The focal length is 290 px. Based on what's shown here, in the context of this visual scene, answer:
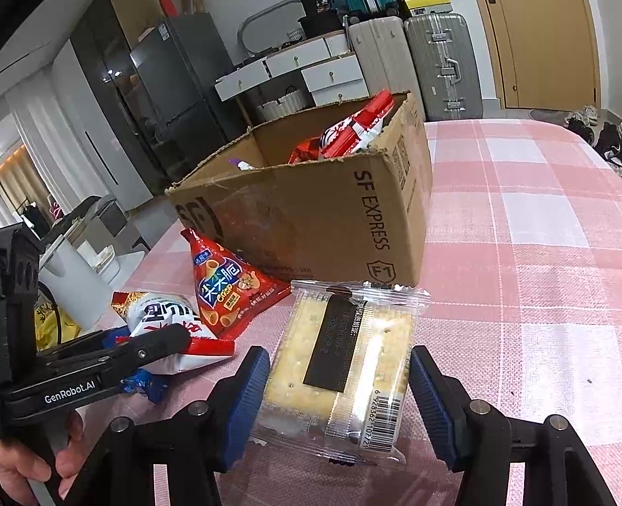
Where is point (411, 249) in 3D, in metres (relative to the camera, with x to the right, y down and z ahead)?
(0.061, -0.003, 0.167)

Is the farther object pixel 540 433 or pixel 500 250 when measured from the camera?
pixel 500 250

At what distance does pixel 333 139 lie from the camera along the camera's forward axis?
19.6 centimetres

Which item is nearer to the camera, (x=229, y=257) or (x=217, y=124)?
(x=229, y=257)

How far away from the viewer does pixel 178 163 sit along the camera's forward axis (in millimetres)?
2455

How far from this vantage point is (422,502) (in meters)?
0.091

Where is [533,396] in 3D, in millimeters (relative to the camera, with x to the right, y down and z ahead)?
(121, 76, 105)

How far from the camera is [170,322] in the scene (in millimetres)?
188

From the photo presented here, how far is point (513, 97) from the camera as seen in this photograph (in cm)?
155.5

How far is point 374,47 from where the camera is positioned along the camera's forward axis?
4.510 ft

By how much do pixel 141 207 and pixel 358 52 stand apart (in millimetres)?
2978

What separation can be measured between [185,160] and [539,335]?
2771mm

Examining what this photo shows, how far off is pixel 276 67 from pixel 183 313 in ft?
6.379

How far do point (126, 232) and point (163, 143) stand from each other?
110.7 centimetres

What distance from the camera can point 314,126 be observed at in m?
0.299

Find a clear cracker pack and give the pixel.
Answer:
(348, 361)

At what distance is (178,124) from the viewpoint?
81.03 inches
